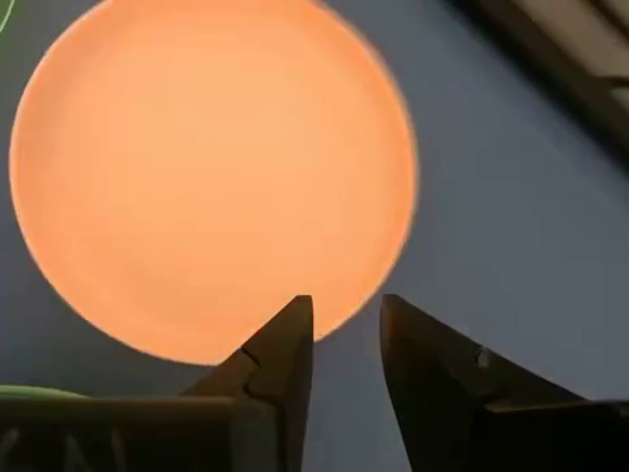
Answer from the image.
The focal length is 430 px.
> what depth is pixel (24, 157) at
It's 18.8 cm away.
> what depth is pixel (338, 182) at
It's 22.4 cm away.
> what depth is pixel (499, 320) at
It's 23.9 cm away.
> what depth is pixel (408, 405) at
It's 8.5 cm away.
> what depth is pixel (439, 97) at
It's 24.6 cm away.
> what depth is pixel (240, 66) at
It's 22.1 cm away.
